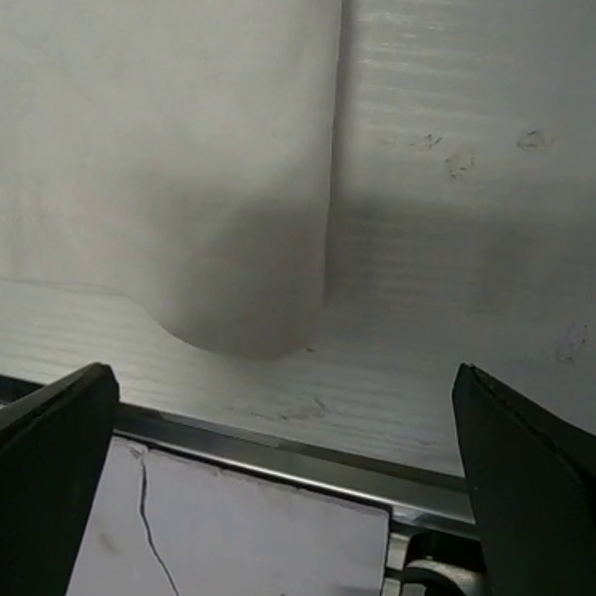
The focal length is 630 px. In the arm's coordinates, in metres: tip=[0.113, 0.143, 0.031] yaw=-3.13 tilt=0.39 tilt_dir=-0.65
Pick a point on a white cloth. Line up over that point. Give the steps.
White cloth: pixel (63, 98)
Going straight down, the gripper lands at: (315, 321)
Offset right in the picture ≈ -0.062 m
Offset up in the picture ≈ 0.054 m
Picture right, in the arm's axes = (cos(yaw), sin(yaw)) = (cos(-3.13), sin(-3.13)) = (-1.000, -0.012)
Picture up, in the arm's axes = (-sin(yaw), cos(yaw)) = (0.012, -1.000)
Move = offset right · picture right + offset up · picture up = -0.062 · (-1.000, -0.012) + 0.054 · (0.012, -1.000) = (0.063, -0.053) m
Target = tip + move = (0.113, 0.143) + (0.063, -0.053) = (0.176, 0.090) m
Length of the move = √(0.063² + (-0.053)²) = 0.082 m
Already lined up (within 0.02 m)? 0.082 ≥ 0.02, so no
